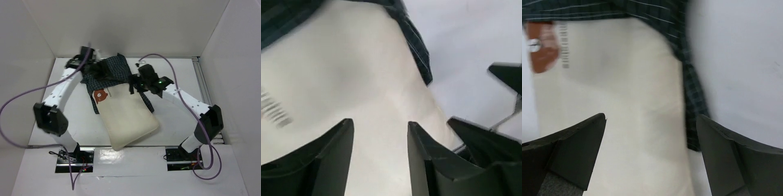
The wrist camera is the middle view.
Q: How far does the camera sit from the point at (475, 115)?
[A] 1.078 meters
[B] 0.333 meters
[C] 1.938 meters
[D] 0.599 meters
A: [D]
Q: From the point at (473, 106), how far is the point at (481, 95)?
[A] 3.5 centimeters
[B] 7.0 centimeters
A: [A]
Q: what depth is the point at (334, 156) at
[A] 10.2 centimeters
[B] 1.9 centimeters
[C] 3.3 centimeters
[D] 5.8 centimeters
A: [A]
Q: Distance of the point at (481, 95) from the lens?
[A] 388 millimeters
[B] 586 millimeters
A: [B]
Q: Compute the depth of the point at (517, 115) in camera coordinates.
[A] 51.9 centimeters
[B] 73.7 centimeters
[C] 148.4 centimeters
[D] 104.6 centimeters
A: [B]
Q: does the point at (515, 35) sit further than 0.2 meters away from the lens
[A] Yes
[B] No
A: [A]
